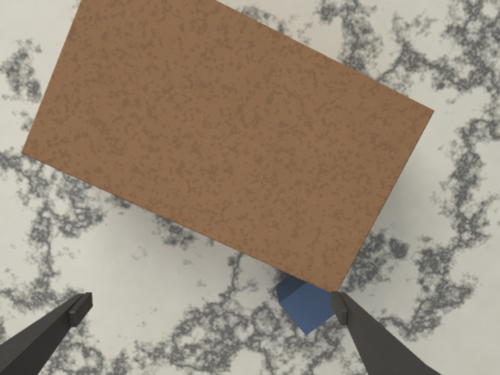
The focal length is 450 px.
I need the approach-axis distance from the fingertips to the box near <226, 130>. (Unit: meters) about 0.087 m
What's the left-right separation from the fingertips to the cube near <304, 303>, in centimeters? 5.3 cm to the right
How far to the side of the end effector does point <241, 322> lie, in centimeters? 1.0 cm to the right
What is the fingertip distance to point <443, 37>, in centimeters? about 25.2 cm
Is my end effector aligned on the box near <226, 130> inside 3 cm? no
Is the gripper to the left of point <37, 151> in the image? no
